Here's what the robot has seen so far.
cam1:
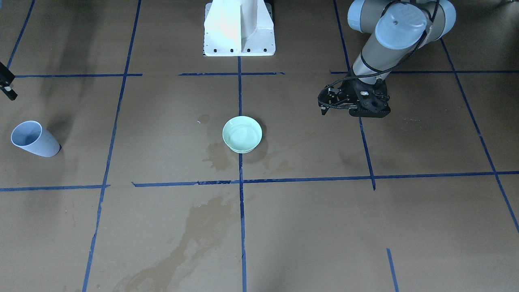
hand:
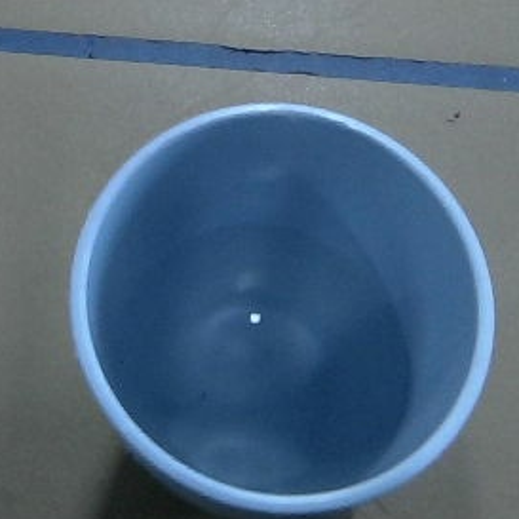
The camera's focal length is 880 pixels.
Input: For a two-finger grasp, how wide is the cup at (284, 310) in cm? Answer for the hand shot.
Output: 7.8 centimeters
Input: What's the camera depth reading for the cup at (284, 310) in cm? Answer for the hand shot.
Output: 25.0 centimeters
